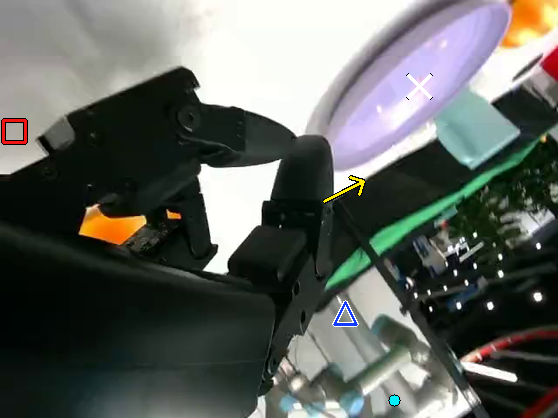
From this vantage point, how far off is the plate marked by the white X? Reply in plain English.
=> The distance from the camera to the plate marked by the white X is 35.1 cm.
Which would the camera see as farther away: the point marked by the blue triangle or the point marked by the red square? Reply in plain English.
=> Of the point marked by the blue triangle and the point marked by the red square, the one with the larger depth is the point marked by the blue triangle.
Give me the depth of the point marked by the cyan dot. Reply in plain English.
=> Measured from the camera, the point marked by the cyan dot is 161.0 cm away.
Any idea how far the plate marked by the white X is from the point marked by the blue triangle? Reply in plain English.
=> In the real scene, the plate marked by the white X and the point marked by the blue triangle are separated by 166.0 cm, point to point.
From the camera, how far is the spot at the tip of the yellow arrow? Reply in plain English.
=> The scene depth at the spot at the tip of the yellow arrow is 95.8 cm.
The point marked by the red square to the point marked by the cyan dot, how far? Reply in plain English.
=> The straight-line distance between the point marked by the red square and the point marked by the cyan dot is 186.0 cm.
